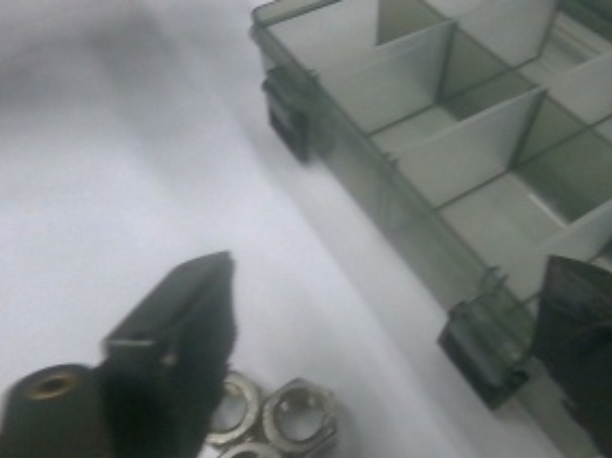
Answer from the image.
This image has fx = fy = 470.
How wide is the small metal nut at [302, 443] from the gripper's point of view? roughly 2.2 cm
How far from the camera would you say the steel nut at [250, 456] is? Roughly 13.2 cm from the viewpoint.
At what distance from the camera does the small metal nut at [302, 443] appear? I'd say 13.5 cm.
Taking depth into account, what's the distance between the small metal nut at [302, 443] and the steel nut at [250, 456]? Straight line: 1.5 cm.
